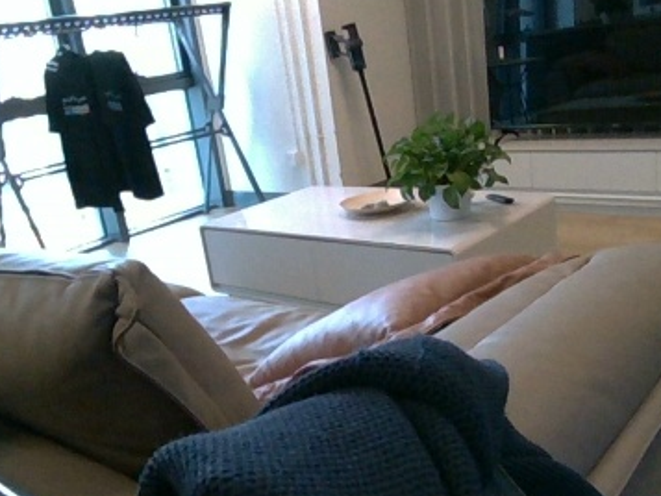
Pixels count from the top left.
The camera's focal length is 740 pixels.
Along the camera's viewing axis, the spot at (x=376, y=393) is 77 millimetres out.
Taking depth into account, the spot at (x=461, y=315) and the spot at (x=395, y=408) are 978 millimetres apart.
The distance from the camera to the spot at (x=395, y=408) is 75 millimetres.
Behind the spot at (x=487, y=459), at a greater camera distance, sits the spot at (x=461, y=315), by 960 millimetres.
